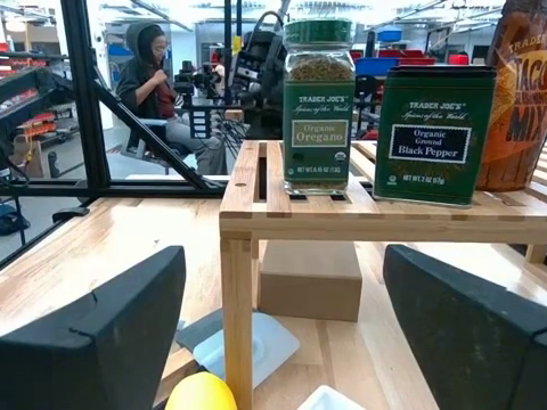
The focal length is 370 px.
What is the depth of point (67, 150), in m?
3.664
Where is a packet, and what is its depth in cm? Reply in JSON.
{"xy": [532, 91], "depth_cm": 24.0}
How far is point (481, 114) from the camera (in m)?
0.208
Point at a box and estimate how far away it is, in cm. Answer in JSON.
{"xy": [434, 131], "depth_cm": 22.2}
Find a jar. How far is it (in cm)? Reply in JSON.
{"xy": [318, 104], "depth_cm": 22.4}
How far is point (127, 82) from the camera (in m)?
2.211
